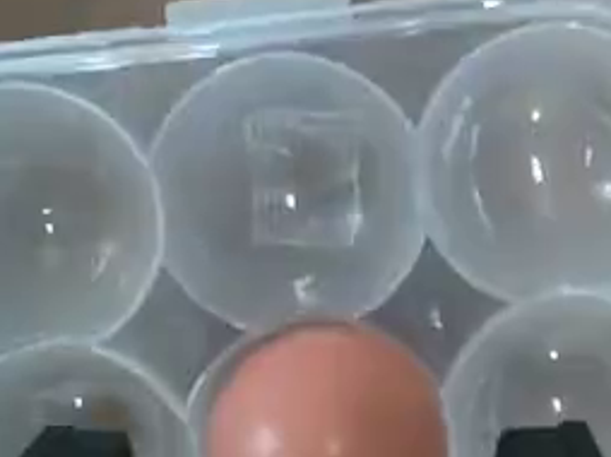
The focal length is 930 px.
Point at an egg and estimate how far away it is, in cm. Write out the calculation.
Position in the image: (325, 431)
Edge pixels: (208, 455), (446, 455)
Size in the image = 446 - 208 = 238 px
True size ≈ 4.1 cm
Depth = focal length × true size / size in the image = 930 × 4.1 / 238 = 16.0 cm
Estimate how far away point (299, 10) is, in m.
0.15
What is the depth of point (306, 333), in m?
0.16
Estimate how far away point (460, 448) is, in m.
0.17
